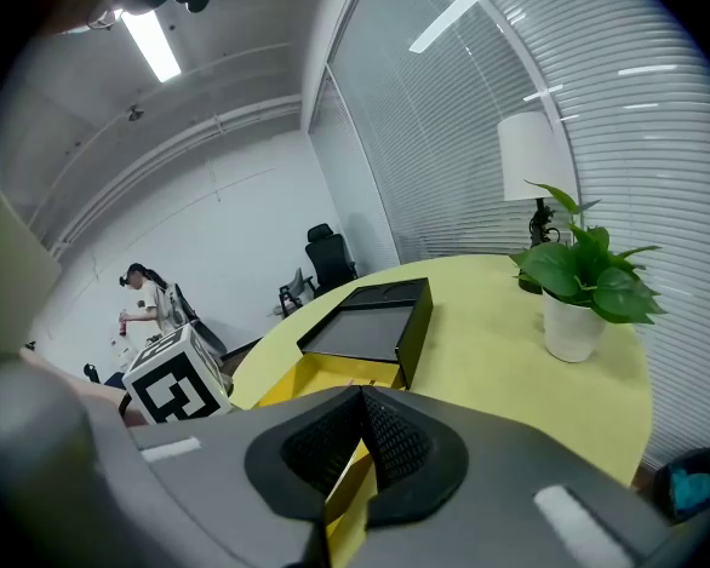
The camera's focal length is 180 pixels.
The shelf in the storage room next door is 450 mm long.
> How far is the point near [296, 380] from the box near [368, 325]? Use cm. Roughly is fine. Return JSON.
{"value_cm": 17}
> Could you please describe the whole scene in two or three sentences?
A gripper is held over a yellowish table in a room with white walls and glass partitions covered by blinds. On the table are a black and yellow box, a lamp with a white shade and a leafy green plant in a white pot. A cube with black and white patterns is at the left, and a person and some dark office chairs are in the background.
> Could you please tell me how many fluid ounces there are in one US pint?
There are 16 US fluid ounces in one US pint.
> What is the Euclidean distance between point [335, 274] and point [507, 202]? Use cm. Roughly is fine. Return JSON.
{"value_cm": 201}
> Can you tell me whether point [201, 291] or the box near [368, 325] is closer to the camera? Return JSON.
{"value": "box near [368, 325]"}
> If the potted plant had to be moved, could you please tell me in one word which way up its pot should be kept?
Upright
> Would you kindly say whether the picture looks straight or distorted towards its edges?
It looks distorted, with the strong curving of a wide-angle lens.
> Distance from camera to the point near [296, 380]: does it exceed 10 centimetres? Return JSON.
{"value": true}
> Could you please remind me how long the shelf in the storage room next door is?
The shelf is 450 mm long.
